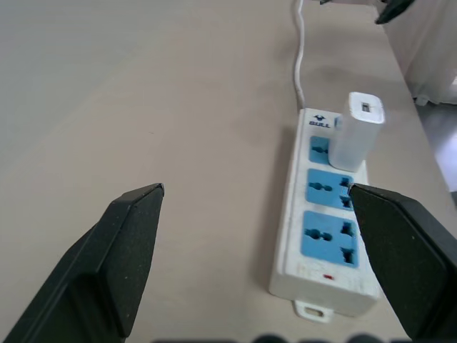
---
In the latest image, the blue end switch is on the right.
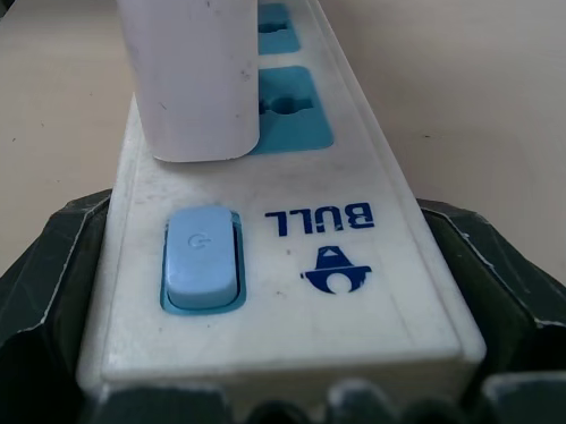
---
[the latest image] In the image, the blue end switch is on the left.
